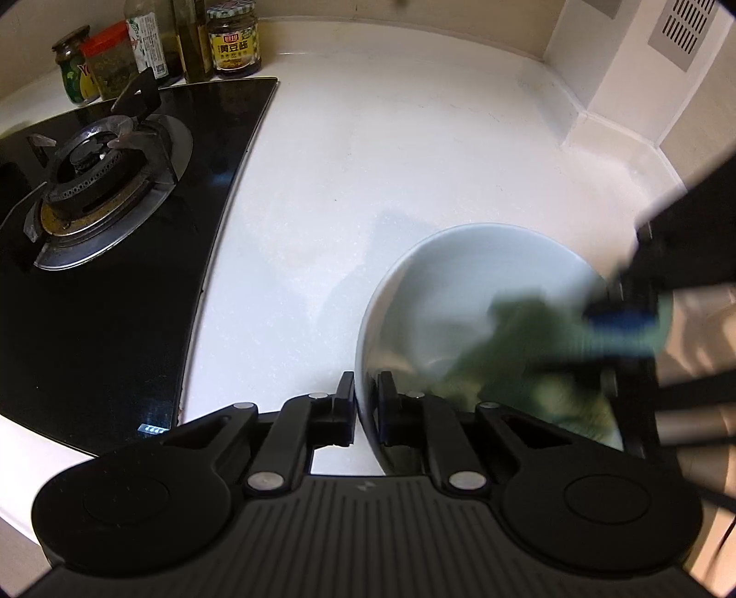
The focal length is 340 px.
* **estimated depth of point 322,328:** 20.9 cm
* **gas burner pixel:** 87,166
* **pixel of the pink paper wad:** not found
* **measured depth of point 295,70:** 34.8 cm
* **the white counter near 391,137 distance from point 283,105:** 12.3 cm
